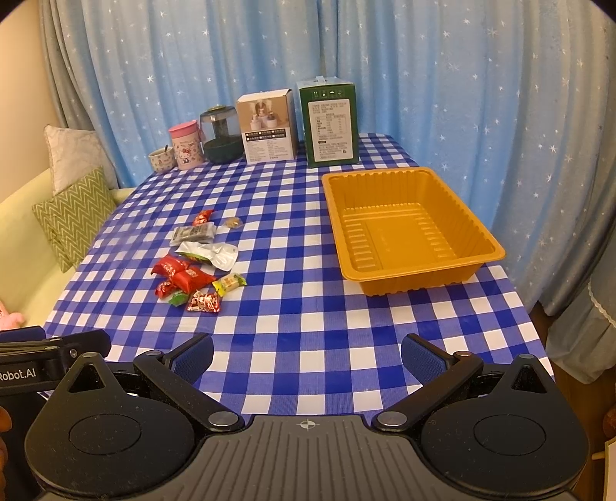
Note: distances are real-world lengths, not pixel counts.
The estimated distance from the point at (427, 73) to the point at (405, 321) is 82.7 centimeters.
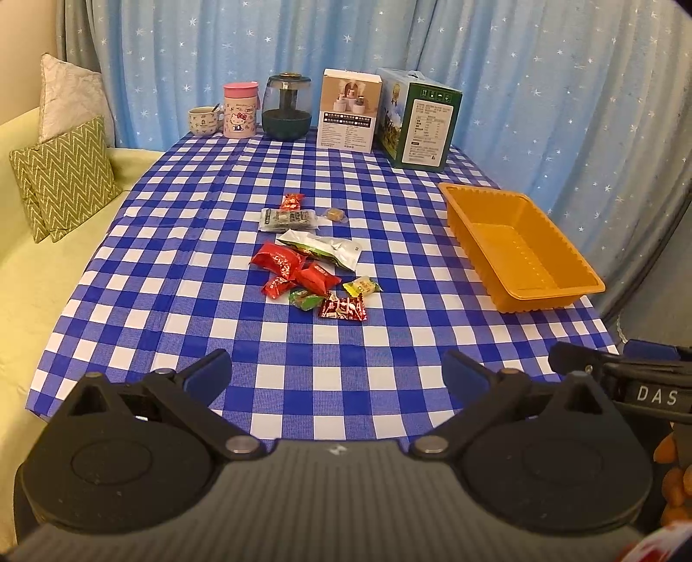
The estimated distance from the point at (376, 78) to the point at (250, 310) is 60.0 centimeters.
